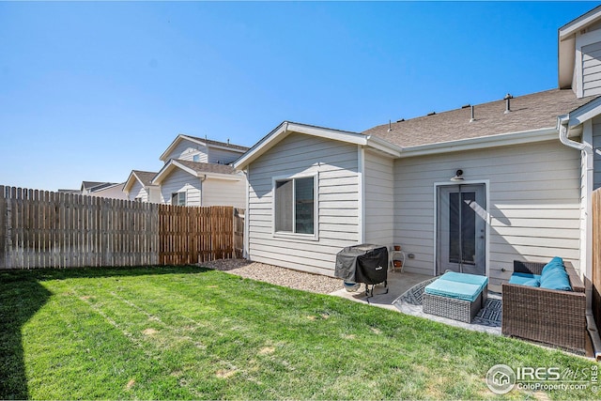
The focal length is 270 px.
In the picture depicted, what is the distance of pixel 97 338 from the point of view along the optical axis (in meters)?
3.10

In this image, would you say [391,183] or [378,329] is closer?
[378,329]

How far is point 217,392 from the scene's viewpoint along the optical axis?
7.15 ft

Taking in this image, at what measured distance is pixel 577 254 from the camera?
4809 mm

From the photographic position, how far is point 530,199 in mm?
5254

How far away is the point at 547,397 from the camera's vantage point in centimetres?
217

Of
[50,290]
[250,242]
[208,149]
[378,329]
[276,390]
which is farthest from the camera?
[208,149]

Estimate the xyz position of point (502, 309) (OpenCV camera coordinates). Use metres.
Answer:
(2.48, 1.33, 3.33)

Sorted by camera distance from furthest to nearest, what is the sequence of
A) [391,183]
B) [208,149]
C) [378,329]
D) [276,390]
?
1. [208,149]
2. [391,183]
3. [378,329]
4. [276,390]

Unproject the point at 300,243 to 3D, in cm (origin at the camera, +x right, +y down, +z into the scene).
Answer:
(-1, 114, 720)

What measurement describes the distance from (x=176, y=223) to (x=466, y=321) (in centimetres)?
764

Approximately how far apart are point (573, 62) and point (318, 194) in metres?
6.60

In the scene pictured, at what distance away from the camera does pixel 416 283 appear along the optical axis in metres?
5.82

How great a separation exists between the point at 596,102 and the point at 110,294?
8102mm

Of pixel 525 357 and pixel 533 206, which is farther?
pixel 533 206

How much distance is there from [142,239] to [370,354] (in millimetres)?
7308

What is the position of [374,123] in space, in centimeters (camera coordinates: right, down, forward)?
(300, -314, 1107)

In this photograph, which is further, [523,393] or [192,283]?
[192,283]

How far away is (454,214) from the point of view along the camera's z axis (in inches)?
244

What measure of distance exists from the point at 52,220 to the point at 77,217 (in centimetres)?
49

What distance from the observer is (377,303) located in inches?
179

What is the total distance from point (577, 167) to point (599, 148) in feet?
3.46

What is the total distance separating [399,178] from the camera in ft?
22.9
